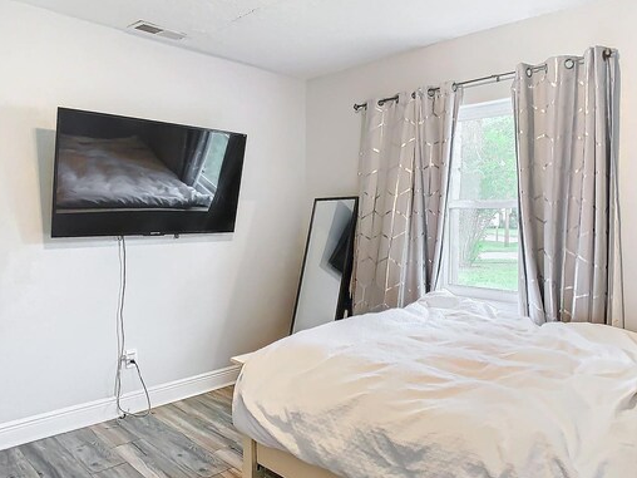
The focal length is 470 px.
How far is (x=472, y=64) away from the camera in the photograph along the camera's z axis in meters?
3.00

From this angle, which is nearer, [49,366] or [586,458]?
[586,458]

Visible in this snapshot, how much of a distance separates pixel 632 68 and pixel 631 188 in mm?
615

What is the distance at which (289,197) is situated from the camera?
13.4 feet

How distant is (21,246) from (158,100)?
126 centimetres

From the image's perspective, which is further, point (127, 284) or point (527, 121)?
point (127, 284)

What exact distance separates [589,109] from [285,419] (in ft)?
6.99

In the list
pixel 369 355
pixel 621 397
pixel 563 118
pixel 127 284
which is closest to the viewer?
pixel 621 397

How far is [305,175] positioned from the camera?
4.18 m

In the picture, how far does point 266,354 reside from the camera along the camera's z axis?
2084 millimetres

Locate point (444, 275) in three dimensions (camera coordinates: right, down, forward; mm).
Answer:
(876, 252, 3249)

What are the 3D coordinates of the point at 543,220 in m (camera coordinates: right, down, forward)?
(1.26, -0.11, 2.61)

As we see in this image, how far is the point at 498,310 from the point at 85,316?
2.51m

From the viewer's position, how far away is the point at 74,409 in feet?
9.73

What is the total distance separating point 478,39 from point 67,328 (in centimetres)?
312

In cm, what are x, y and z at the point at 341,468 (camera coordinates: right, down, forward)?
(8, 76, 157)

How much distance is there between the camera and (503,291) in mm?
2965

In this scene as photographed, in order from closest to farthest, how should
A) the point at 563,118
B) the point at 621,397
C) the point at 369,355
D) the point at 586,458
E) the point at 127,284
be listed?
the point at 586,458
the point at 621,397
the point at 369,355
the point at 563,118
the point at 127,284

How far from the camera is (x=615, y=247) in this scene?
2389 mm

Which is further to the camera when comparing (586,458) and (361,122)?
(361,122)

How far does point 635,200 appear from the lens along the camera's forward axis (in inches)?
93.3

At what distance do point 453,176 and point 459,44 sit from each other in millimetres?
854

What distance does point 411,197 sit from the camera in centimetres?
319
